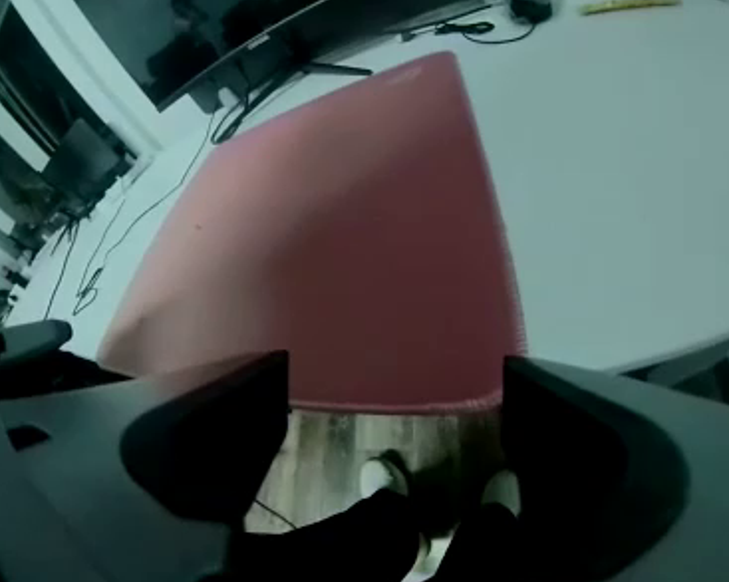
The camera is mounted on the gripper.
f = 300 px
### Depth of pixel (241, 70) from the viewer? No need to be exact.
0.45 meters

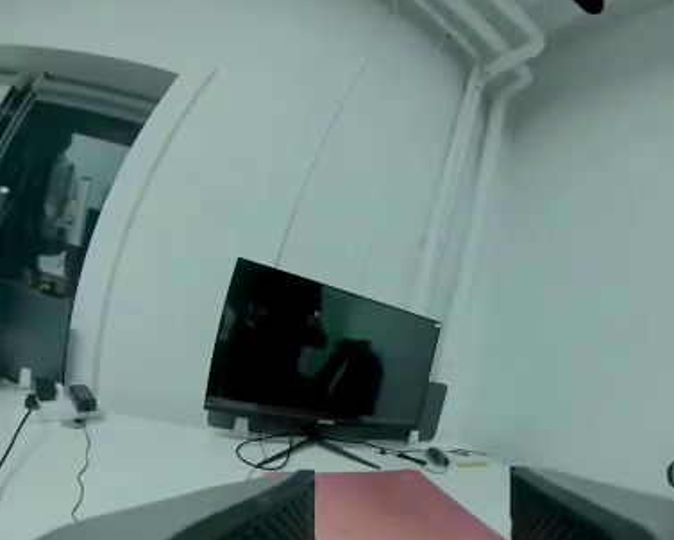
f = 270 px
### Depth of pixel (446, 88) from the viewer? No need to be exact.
1.33 meters

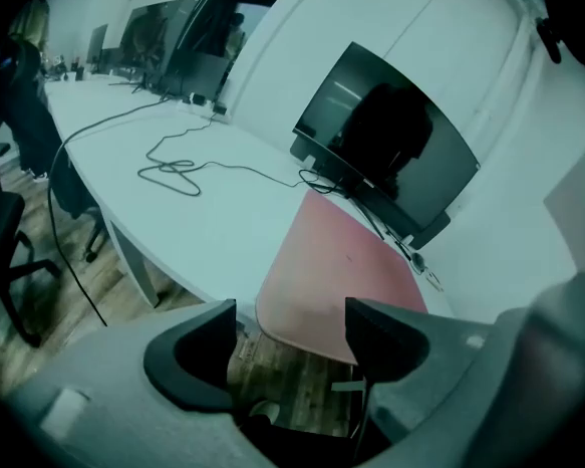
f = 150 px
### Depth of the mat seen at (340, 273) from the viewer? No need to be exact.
0.23 meters

